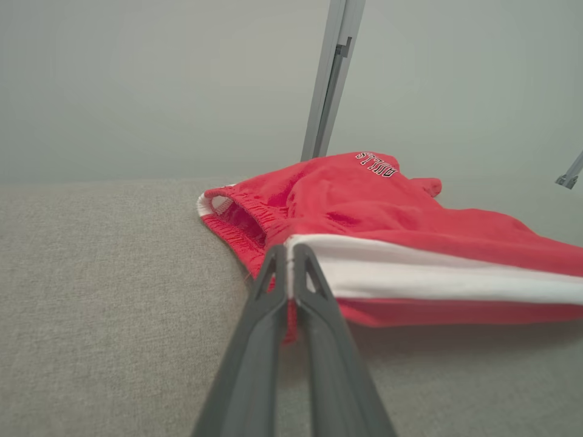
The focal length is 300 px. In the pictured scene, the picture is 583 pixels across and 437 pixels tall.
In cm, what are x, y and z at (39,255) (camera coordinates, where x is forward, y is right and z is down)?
(20.2, -17.3, 2.6)

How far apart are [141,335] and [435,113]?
78.5cm

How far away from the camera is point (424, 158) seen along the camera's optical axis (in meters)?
0.805

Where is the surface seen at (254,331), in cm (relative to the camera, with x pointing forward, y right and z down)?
(6.9, -0.9, 2.6)

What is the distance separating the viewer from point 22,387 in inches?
5.20

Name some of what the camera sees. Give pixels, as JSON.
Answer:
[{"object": "garment", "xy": [395, 206]}]

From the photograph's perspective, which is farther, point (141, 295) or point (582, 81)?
point (582, 81)

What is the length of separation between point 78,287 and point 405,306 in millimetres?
190

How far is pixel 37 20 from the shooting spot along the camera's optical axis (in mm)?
416

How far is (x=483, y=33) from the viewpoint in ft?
2.099

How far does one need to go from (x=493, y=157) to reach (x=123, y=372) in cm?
104.2

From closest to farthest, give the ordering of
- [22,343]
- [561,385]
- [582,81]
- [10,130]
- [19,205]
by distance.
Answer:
[22,343] < [561,385] < [19,205] < [10,130] < [582,81]

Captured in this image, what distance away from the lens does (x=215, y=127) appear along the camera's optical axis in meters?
0.584

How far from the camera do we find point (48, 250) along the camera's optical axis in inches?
8.16

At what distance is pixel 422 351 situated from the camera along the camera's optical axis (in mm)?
177

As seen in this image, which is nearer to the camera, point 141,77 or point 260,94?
point 141,77

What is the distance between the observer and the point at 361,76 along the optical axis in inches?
24.66

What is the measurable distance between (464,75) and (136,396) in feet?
2.765
